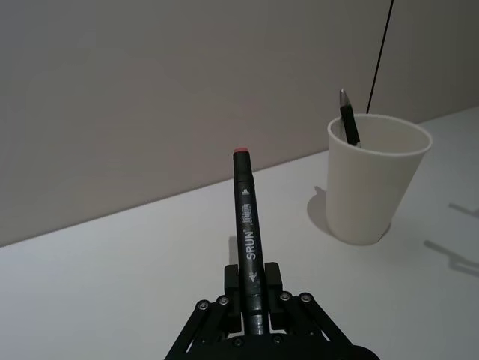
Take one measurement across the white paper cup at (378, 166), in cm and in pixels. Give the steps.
True span ≈ 12.3 cm
Opposite edges: (377, 240), (380, 115)
Apparent span = √((380 - 377)² + (240 - 115)²) = 125 px
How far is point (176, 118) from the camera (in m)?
0.333
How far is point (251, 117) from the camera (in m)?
0.381
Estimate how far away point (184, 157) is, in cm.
36.2
